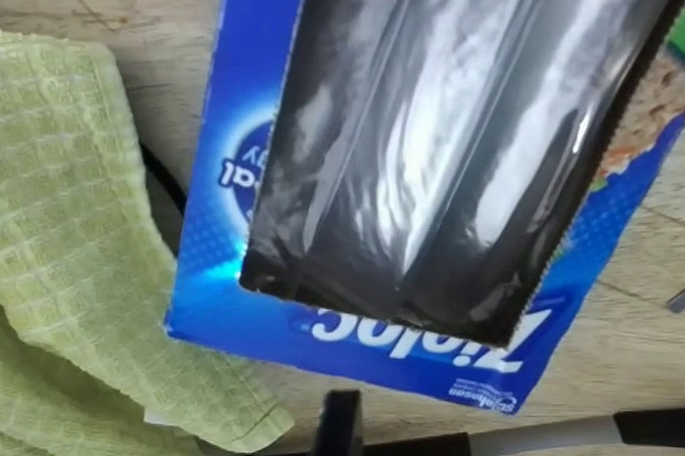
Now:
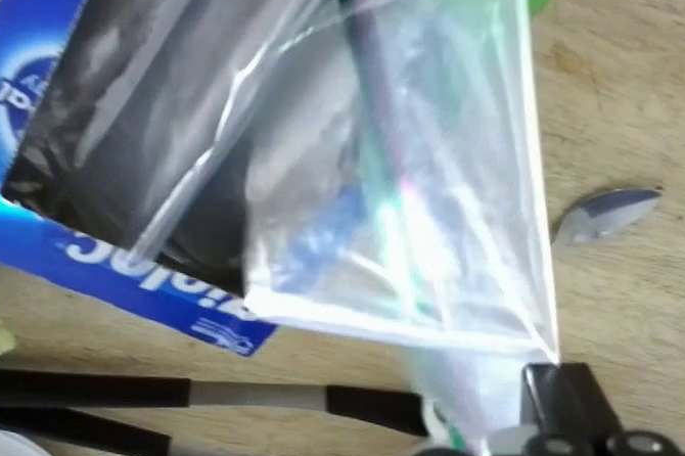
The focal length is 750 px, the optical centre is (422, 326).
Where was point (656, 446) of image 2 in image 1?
on the gripper
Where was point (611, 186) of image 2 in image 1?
out of view
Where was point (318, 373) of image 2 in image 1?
[603, 402]
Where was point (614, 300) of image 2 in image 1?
out of view
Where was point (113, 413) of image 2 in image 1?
out of view
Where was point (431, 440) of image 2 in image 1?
out of view
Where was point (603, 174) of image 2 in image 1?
out of view
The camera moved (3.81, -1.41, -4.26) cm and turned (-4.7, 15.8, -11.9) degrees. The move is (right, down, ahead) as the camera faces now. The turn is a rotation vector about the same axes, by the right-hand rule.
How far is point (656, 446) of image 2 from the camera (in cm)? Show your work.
Same point in image 1: it moves with the camera, so can't triangulate
Depth ≈ 12.7 cm
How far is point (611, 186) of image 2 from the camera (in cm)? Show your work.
Same point in image 1: out of view, so can't triangulate
Depth ≈ 36.9 cm
